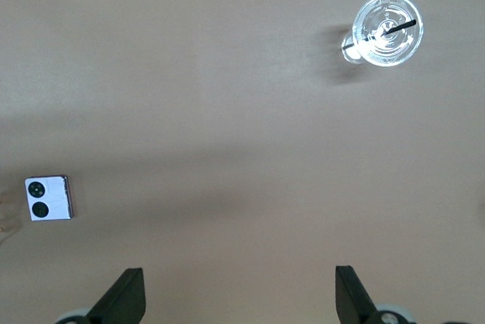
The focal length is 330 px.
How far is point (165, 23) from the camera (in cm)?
57.8
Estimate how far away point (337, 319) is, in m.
0.676
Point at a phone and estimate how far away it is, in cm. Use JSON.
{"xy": [47, 192], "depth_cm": 61.2}
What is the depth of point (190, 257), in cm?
65.4
